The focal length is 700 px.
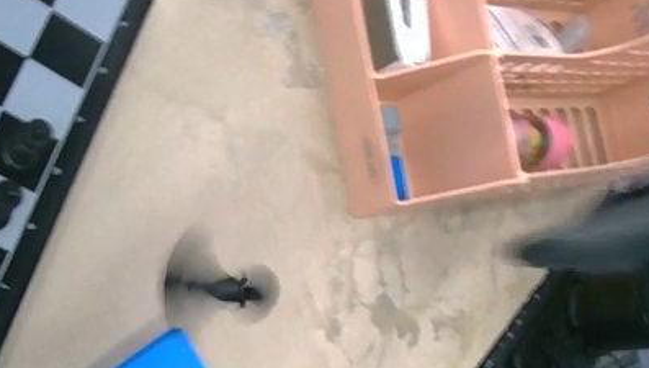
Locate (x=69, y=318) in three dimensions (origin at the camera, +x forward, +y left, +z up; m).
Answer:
(0.342, 0.131, -0.068)

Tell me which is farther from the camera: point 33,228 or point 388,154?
point 388,154

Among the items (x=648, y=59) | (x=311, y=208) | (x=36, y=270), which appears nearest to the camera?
(x=36, y=270)

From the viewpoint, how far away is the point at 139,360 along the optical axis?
1.124ft

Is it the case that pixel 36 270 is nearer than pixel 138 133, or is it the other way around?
pixel 36 270

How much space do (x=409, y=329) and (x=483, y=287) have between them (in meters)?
0.086

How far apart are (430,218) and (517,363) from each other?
13.0 centimetres

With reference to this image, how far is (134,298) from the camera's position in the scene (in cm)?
36.8

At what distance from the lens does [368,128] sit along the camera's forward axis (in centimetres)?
46.4

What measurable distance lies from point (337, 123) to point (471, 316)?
17.8cm

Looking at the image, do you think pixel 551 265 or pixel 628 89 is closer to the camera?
pixel 551 265

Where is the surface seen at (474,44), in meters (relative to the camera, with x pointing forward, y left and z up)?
(0.472, -0.093, 0.086)

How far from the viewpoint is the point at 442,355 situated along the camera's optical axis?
1.649ft

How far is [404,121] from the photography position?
0.503 metres

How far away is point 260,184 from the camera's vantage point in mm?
439

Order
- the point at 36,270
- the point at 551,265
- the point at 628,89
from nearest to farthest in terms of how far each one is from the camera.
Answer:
the point at 551,265, the point at 36,270, the point at 628,89

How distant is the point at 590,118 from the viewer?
2.205ft

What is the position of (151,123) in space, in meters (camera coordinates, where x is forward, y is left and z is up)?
(0.401, 0.100, 0.034)

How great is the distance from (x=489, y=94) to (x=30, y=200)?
28.4 centimetres

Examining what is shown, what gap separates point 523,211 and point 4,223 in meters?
0.423

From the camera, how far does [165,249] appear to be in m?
0.387

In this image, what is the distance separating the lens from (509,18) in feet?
2.005

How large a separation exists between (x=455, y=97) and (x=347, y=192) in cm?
9.2
